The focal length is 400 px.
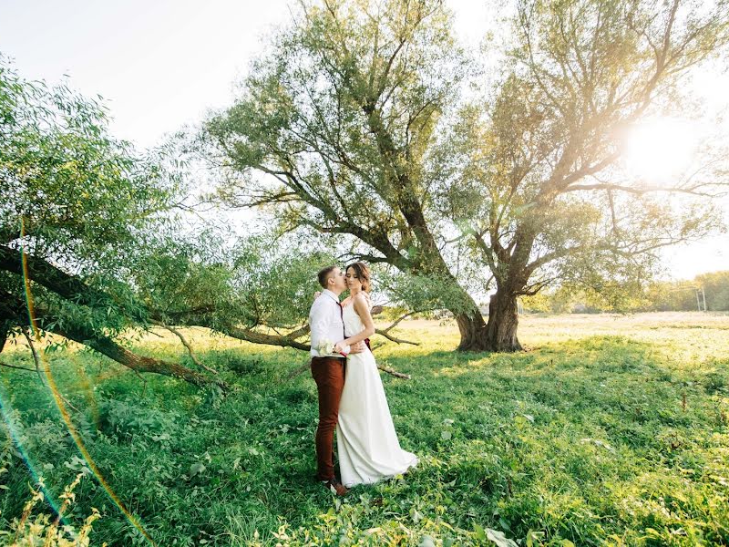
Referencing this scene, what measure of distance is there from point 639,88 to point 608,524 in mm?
16092

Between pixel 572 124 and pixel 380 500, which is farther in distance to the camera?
pixel 572 124

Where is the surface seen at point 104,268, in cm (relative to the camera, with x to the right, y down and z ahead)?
(-347, -7, 517)

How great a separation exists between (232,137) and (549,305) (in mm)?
16039

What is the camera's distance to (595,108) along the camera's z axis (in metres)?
14.6

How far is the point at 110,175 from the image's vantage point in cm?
524

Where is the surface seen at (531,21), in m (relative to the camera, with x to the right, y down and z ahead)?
(6.02, -9.11, 14.54)

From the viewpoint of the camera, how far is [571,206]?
14584mm

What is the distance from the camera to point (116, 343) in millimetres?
6475

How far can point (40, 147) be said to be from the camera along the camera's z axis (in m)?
4.56

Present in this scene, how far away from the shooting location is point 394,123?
47.0ft

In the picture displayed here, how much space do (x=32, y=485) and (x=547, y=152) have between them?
16.2 meters

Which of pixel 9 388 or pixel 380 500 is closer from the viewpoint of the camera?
pixel 380 500

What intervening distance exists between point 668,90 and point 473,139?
765cm

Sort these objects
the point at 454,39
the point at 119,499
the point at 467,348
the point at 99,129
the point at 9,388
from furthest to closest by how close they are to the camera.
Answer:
the point at 467,348
the point at 454,39
the point at 9,388
the point at 99,129
the point at 119,499

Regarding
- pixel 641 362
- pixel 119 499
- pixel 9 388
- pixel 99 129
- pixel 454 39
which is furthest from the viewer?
pixel 454 39

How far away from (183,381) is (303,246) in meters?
6.03

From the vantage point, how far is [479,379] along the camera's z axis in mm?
10343

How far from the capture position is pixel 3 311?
5.53 m

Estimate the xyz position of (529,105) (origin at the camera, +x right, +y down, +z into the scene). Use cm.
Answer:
(607, -620, 1482)

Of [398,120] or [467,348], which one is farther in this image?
[467,348]

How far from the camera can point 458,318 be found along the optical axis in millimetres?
17028

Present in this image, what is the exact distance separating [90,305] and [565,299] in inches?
706
